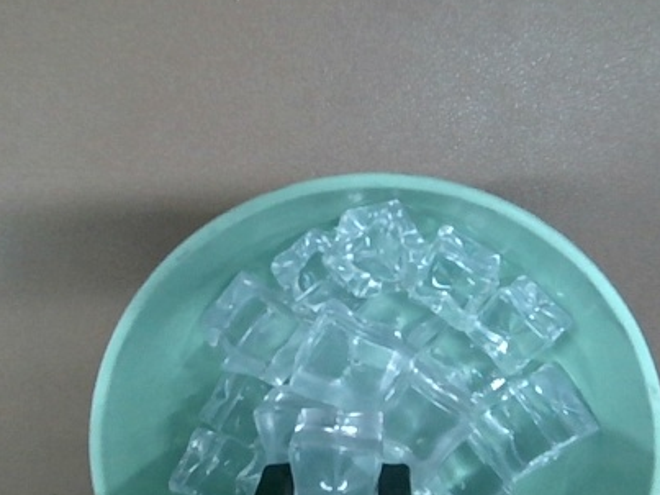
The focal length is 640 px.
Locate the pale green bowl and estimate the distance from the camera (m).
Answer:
(144,366), 0.160 m

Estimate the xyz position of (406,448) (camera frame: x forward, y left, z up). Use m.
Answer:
(0.167, -0.021, -0.054)

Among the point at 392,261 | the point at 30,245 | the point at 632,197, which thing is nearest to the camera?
the point at 392,261

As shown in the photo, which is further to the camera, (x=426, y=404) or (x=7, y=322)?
(x=7, y=322)

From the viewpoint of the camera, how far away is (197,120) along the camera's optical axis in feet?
0.634

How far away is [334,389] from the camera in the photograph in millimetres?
165

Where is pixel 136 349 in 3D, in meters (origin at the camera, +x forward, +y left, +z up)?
(0.155, 0.046, -0.025)

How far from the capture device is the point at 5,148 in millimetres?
200

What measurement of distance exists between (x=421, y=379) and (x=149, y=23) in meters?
0.129

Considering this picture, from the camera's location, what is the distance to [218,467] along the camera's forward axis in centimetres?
17.3

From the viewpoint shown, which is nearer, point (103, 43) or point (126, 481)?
point (126, 481)

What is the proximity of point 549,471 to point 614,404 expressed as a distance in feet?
0.098

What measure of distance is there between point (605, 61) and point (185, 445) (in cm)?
16.0

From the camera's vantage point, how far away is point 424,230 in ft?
0.501

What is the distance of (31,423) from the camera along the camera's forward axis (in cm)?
21.1

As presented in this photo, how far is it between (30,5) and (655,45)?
18.2 cm

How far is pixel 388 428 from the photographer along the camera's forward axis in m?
0.167

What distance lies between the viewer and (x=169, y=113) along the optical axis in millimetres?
194
